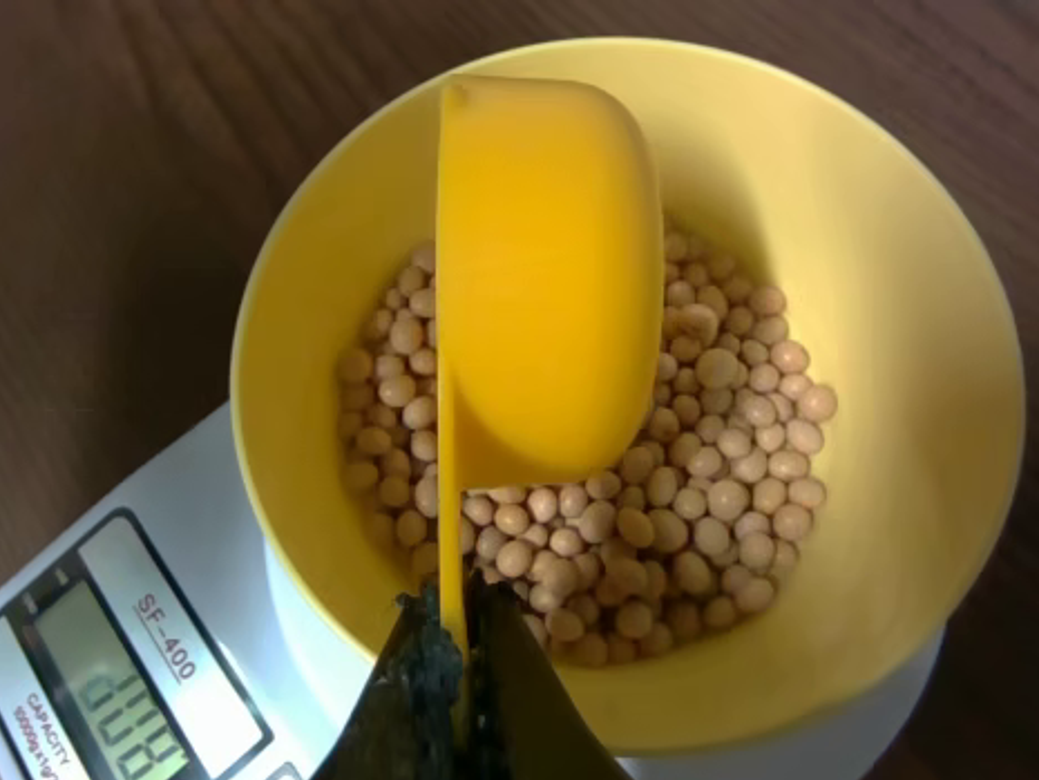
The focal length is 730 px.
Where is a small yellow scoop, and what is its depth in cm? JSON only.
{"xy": [546, 204], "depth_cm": 8.7}
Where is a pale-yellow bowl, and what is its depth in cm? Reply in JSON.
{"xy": [798, 186], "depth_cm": 13.1}
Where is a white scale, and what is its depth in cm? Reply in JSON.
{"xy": [159, 678], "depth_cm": 16.7}
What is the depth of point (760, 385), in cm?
14.5
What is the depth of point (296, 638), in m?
0.161
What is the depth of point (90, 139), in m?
0.248
